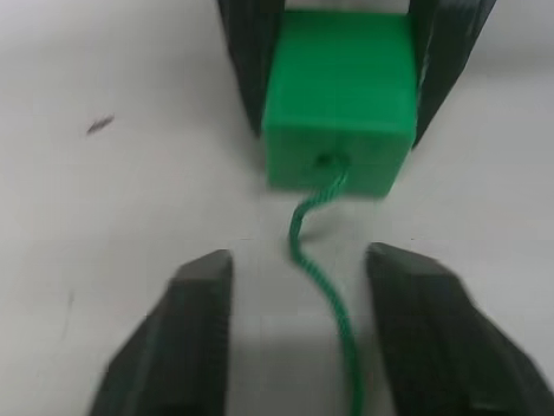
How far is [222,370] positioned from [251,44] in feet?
0.20

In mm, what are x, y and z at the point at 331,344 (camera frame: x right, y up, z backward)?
(11, -28, -94)

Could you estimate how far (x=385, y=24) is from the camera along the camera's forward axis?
94 millimetres

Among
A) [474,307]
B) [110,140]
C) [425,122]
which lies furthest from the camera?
[110,140]

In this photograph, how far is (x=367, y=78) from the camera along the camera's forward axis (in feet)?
0.29

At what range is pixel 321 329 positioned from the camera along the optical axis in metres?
0.10

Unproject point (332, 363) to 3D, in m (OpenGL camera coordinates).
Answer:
(0.011, -0.031, -0.093)

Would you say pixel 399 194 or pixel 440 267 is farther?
pixel 399 194

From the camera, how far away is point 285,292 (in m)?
0.10

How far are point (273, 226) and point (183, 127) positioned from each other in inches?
1.44

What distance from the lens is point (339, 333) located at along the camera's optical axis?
0.313 ft

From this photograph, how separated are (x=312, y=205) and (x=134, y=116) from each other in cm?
5.5

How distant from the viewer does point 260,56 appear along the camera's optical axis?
9.4 centimetres

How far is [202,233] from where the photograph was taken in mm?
107

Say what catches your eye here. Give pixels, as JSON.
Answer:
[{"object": "dark-green lace", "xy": [344, 326]}]

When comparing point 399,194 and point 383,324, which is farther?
point 399,194

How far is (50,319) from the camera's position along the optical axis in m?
0.10

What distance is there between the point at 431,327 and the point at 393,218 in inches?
1.66
